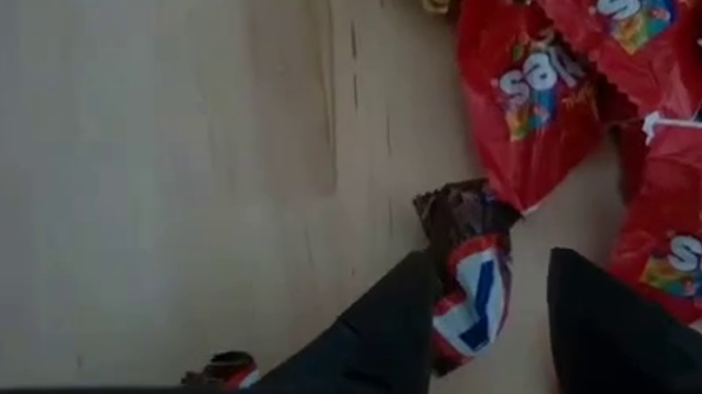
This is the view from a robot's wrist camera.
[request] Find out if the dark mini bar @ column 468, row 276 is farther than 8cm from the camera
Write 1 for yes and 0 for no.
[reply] 1
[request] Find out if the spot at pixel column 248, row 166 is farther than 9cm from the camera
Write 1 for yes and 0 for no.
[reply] 1
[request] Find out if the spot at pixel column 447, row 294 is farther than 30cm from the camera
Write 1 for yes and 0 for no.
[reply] 0
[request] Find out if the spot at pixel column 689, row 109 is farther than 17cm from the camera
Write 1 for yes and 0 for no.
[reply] 0
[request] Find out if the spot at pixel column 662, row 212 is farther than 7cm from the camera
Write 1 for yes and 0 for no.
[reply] 1
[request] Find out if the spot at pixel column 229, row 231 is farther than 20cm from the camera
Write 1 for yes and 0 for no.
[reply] 0
